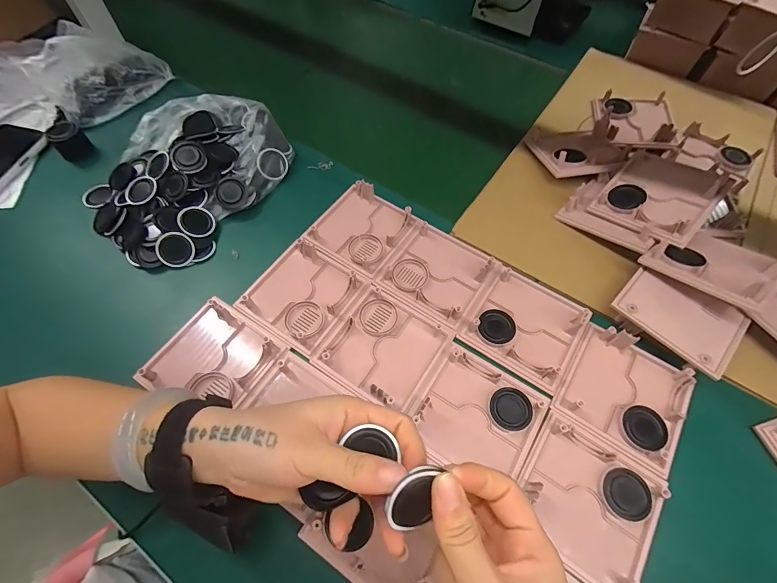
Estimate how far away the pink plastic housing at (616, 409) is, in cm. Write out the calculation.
Edges: (570, 365), (682, 428)
Physical size ≈ 12.1 cm
Size in pixels = sqrt((682 - 570)^2 + (428 - 365)^2) = 129 px
Focal length ≈ 370 px
Distance from the camera = focal length * physical size / size in pixels = 370 * 12.1 / 129 = 34.7 cm
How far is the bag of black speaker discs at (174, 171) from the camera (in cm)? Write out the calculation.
Edges: (262, 103), (122, 253)
Physical size ≈ 26.3 cm
Size in pixels = sqrt((262 - 122)^2 + (253 - 103)^2) = 205 px
Distance from the camera = focal length * physical size / size in pixels = 370 * 26.3 / 205 = 47.5 cm
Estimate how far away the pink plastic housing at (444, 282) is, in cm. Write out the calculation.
Edges: (400, 244), (481, 289)
Physical size ≈ 10.4 cm
Size in pixels = sqrt((481 - 400)^2 + (289 - 244)^2) = 93 px
Distance from the camera = focal length * physical size / size in pixels = 370 * 10.4 / 93 = 41.4 cm
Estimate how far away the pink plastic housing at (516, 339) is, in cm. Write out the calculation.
Edges: (474, 302), (573, 353)
Physical size ≈ 11.6 cm
Size in pixels = sqrt((573 - 474)^2 + (353 - 302)^2) = 111 px
Distance from the camera = focal length * physical size / size in pixels = 370 * 11.6 / 111 = 38.7 cm
